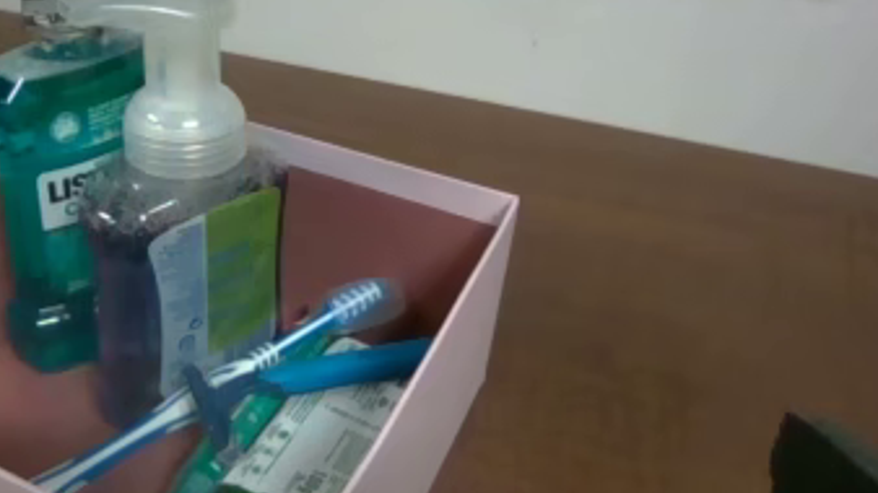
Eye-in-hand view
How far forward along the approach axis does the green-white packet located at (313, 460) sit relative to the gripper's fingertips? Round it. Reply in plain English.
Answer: 6 inches or so.
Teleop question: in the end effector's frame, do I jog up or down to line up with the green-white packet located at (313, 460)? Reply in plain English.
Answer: In the tool frame, pointing straight at the green-white packet located at (313, 460) requires the gripper to move down.
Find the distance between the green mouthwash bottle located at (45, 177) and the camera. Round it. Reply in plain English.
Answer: Roughly 12 inches.
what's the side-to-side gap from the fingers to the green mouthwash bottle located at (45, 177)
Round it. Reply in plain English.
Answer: For the green mouthwash bottle located at (45, 177): 4 inches to the left.
